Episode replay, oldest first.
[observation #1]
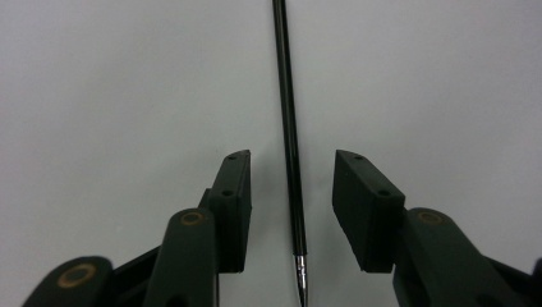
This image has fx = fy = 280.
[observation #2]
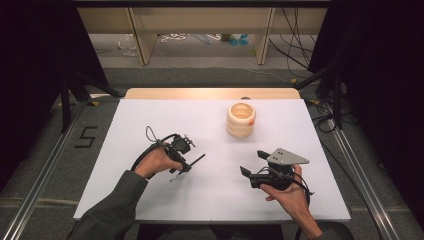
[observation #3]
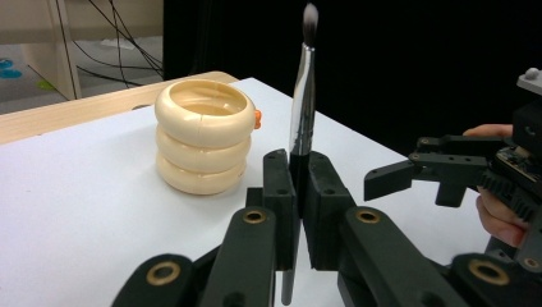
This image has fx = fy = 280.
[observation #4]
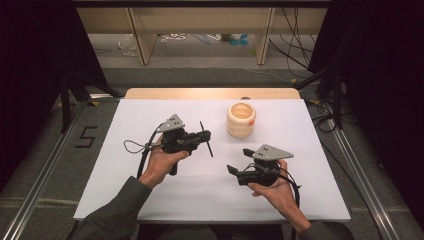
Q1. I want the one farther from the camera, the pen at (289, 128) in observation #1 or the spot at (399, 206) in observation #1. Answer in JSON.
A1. {"estimate": "pen at (289, 128) in observation #1"}

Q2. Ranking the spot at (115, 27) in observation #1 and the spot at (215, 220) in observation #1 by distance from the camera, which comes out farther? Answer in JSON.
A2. {"estimate": "spot at (115, 27) in observation #1"}

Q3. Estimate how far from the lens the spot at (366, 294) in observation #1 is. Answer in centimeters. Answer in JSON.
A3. {"estimate_cm": 12.0}

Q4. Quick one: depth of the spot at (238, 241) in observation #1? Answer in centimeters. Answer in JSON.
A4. {"estimate_cm": 7.2}

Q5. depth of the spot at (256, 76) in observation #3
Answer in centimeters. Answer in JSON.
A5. {"estimate_cm": 125.7}

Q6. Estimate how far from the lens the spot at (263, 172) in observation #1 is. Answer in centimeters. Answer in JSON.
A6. {"estimate_cm": 12.1}

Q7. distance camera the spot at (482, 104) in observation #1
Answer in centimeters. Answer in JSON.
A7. {"estimate_cm": 12.3}

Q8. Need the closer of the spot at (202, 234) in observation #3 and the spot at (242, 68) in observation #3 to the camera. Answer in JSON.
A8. {"estimate": "spot at (202, 234) in observation #3"}

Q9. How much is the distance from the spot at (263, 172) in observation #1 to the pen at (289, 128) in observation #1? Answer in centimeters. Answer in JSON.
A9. {"estimate_cm": 2.2}

